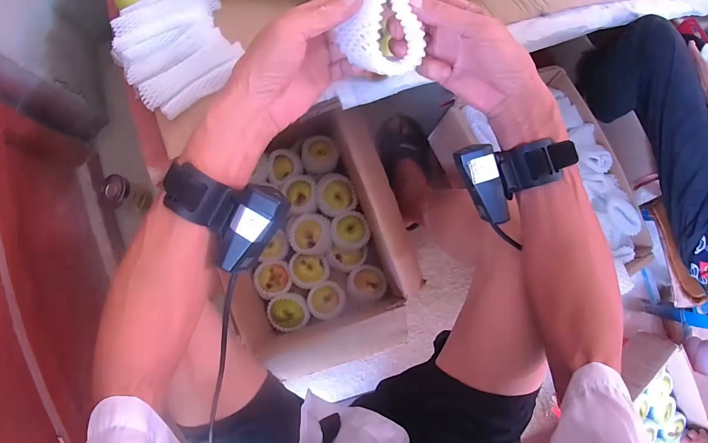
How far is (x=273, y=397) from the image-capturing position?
0.447 metres

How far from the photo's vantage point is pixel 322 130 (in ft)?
2.522

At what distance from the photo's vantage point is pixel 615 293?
0.920ft

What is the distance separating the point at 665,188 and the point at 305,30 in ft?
2.206

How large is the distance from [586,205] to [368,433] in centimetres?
35.8

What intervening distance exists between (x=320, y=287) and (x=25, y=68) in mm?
823

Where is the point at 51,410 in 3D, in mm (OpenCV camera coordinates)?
(-448, 263, 388)

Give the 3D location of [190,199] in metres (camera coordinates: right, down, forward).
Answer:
(-0.117, -0.018, 0.262)

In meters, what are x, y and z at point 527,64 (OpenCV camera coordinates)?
(0.140, -0.131, 0.272)

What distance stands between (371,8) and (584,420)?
13.65 inches

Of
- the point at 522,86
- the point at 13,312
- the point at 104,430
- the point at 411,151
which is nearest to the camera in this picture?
the point at 104,430

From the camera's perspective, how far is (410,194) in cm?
71.7

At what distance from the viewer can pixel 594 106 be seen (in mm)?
643

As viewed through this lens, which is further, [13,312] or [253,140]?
[13,312]

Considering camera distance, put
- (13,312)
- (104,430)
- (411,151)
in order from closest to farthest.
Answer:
(104,430), (13,312), (411,151)

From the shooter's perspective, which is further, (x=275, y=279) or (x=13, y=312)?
(x=275, y=279)

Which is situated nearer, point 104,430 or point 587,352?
point 104,430

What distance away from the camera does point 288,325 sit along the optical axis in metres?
0.727

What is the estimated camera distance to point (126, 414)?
0.713ft

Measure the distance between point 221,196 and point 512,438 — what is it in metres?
0.422

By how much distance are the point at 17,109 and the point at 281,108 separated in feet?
2.518

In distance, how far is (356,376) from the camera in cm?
78.0

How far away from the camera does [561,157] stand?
0.285 meters
